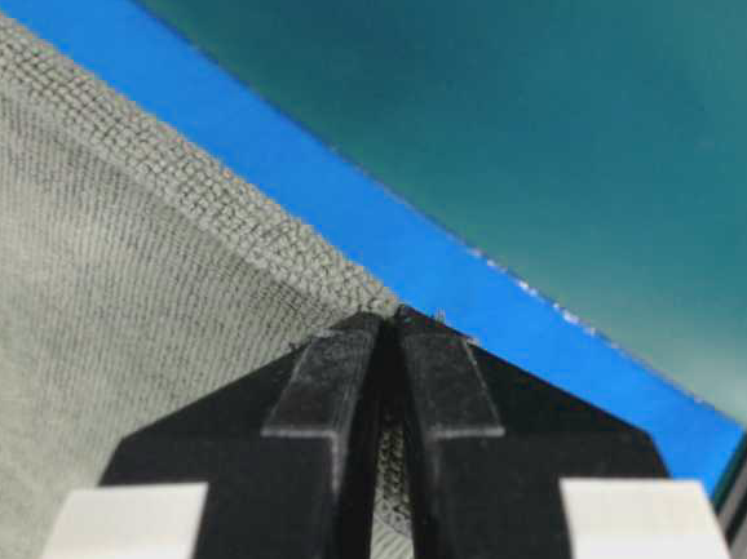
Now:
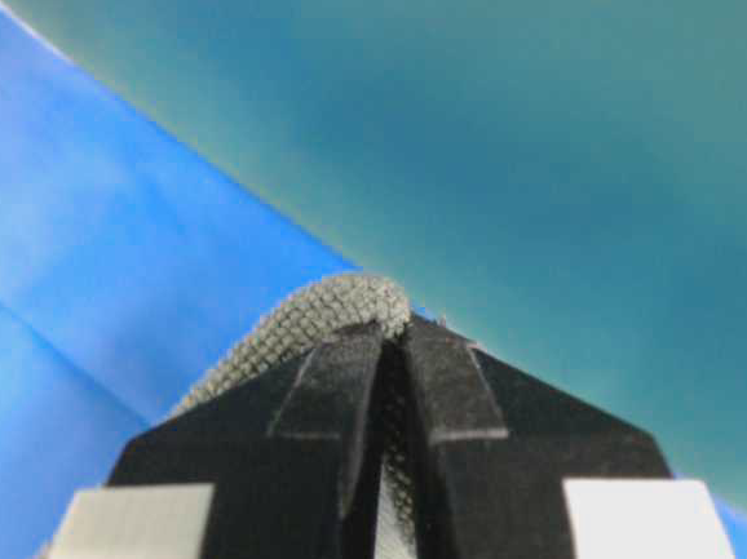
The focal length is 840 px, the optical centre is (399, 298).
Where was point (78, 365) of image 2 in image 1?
out of view
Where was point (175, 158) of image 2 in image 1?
out of view
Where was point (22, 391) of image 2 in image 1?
out of view
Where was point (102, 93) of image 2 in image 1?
out of view
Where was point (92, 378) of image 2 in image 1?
out of view
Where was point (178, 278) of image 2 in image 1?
out of view
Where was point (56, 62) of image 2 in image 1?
out of view
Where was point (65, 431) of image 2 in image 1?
out of view
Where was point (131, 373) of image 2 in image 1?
out of view
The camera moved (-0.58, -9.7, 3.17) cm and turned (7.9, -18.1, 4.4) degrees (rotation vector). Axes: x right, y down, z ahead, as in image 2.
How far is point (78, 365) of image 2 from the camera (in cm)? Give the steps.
Same point in image 1: out of view, so can't triangulate
Depth ≈ 44.1 cm
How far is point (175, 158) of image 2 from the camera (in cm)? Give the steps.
Same point in image 1: out of view, so can't triangulate
Depth ≈ 49.4 cm
